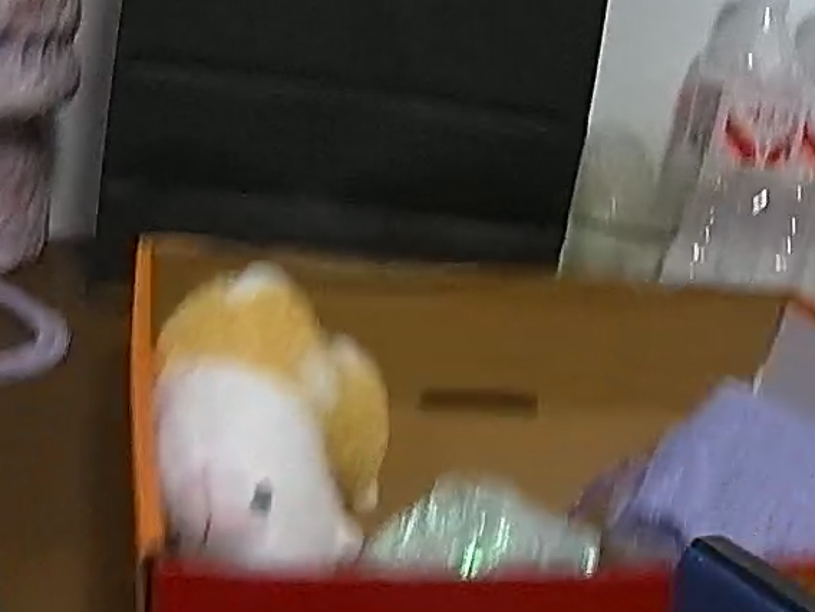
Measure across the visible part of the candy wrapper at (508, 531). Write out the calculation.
Actual size ≈ 6.7 cm
Opposite edges: (389, 521), (601, 539)
Size in pixels = √((601 - 389)² + (539 - 521)²) = 213 px
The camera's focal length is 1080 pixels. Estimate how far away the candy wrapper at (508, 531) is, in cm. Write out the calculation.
Distance from the camera = focal length × actual size / size in pixels = 1080 × 6.7 / 213 = 34.0 cm
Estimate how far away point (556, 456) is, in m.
0.47
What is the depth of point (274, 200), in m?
0.57
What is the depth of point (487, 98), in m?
0.56
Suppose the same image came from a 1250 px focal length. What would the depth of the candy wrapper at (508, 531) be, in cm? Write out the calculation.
Distance from the camera = focal length × actual size / size in pixels = 1250 × 6.7 / 213 = 39.3 cm
